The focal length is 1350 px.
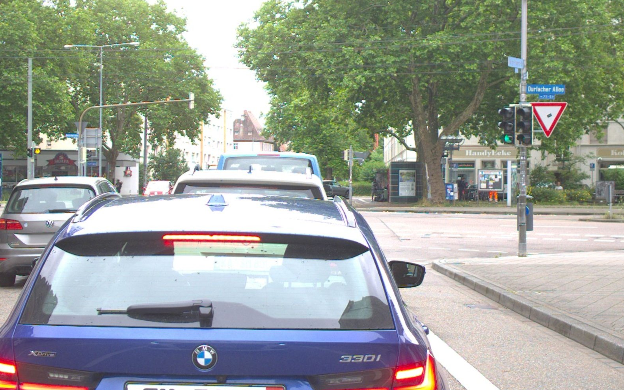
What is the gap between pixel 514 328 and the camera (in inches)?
574

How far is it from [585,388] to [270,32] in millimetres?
63388

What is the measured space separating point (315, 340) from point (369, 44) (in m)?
65.1

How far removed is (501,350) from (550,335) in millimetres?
1694

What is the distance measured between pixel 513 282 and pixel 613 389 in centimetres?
917

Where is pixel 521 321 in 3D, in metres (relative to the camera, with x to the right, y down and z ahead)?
(2.40, 1.44, 15.53)

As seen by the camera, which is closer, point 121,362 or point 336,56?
point 121,362

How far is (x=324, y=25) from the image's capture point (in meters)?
72.8

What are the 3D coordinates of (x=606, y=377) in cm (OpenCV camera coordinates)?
(239, 148, 1098)

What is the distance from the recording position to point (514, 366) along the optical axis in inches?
454

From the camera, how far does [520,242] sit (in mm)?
33688

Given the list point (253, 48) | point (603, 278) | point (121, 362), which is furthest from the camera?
point (253, 48)

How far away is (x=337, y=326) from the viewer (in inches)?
180

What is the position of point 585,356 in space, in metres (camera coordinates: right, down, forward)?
(2.49, 1.46, 12.29)

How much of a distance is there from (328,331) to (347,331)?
9cm

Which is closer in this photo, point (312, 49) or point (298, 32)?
point (298, 32)

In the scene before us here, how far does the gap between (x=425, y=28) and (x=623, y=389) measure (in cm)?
6608

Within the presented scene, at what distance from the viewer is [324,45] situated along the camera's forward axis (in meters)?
71.3

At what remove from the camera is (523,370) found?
1122 cm

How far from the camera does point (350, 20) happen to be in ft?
227

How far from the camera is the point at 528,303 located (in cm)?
1652

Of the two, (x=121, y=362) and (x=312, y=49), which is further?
(x=312, y=49)

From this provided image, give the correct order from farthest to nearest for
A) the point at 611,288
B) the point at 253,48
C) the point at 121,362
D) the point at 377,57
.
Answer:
the point at 253,48 → the point at 377,57 → the point at 611,288 → the point at 121,362
